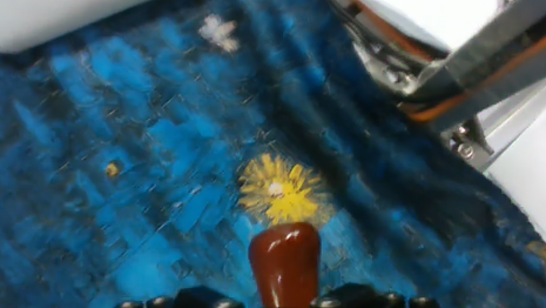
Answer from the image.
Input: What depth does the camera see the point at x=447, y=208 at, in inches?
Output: 13.1 in
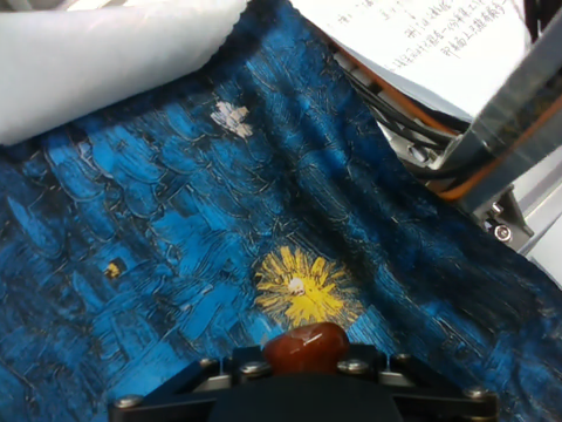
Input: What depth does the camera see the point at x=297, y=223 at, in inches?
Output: 12.2 in
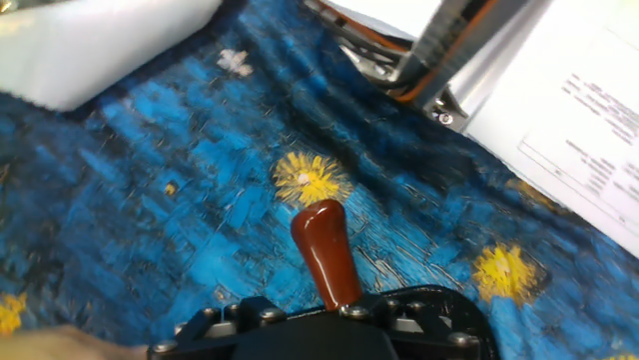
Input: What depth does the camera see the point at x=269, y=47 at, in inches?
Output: 14.3 in
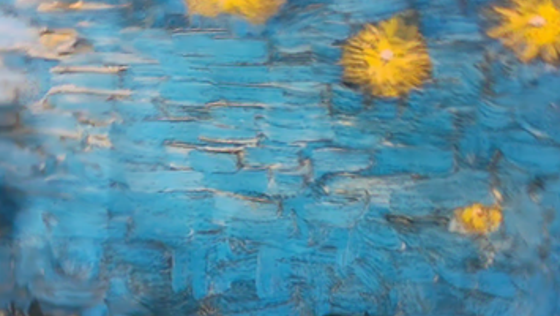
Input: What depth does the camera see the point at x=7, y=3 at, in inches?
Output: 16.1 in
